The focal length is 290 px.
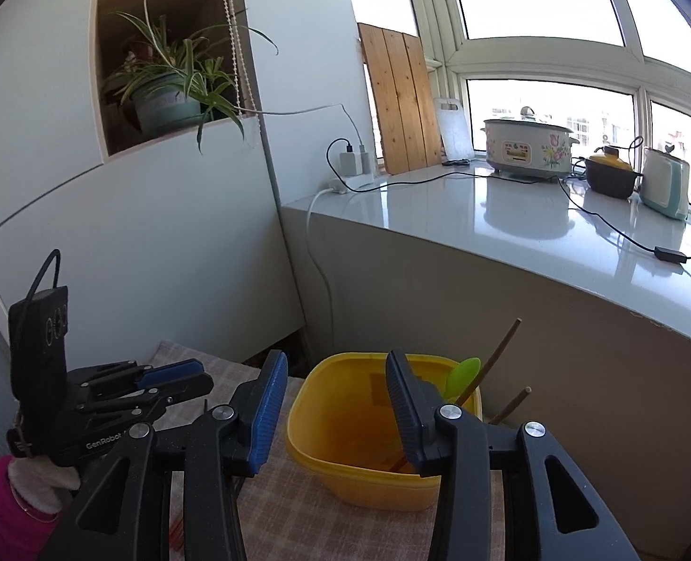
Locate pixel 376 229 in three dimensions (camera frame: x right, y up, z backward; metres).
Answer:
(0.042, 0.069, -0.389)

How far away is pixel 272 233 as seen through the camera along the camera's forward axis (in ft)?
1.934

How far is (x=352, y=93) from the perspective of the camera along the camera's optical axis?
583 mm

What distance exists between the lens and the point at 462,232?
0.339 meters

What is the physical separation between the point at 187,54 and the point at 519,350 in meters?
0.585

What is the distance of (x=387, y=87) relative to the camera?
2.056 ft

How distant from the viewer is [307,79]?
502 millimetres

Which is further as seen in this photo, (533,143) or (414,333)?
(533,143)

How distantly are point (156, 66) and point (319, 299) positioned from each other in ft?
1.831

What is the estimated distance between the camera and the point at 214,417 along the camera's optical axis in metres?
0.071

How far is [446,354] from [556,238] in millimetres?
216

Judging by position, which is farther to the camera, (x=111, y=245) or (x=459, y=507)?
(x=111, y=245)

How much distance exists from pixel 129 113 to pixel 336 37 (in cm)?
49.9

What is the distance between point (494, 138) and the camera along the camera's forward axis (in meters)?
0.601

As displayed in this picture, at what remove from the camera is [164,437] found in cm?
6.5

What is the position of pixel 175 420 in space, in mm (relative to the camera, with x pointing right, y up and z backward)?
(-247, -204, -337)

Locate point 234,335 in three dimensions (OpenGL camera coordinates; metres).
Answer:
(-0.244, -0.120, -0.601)

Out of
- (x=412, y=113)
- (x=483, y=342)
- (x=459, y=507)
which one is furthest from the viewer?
(x=412, y=113)

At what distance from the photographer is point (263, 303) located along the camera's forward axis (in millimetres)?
629

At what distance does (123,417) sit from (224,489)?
0.160m

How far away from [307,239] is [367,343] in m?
0.217

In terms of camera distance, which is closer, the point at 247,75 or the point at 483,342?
the point at 483,342

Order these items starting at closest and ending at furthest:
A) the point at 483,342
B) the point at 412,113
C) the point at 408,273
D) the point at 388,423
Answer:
the point at 388,423
the point at 483,342
the point at 408,273
the point at 412,113
